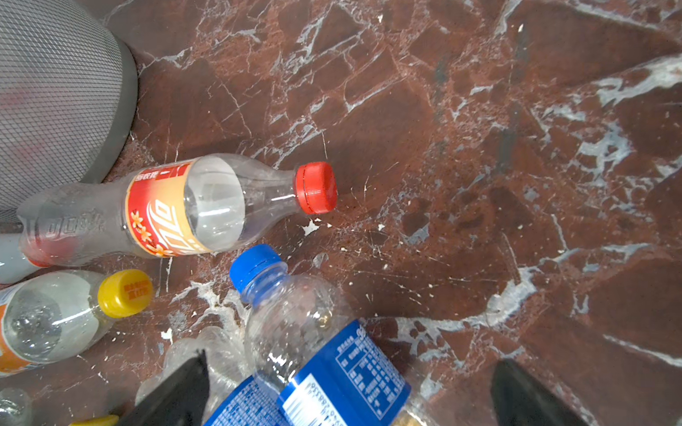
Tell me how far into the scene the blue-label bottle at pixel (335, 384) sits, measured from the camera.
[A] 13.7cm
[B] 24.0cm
A

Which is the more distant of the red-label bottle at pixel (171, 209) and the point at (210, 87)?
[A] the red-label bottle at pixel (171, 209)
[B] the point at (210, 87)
B

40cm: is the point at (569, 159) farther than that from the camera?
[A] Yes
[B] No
B

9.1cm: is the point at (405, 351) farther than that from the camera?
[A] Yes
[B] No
A

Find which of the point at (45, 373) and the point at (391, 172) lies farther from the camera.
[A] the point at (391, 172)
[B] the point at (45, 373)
B

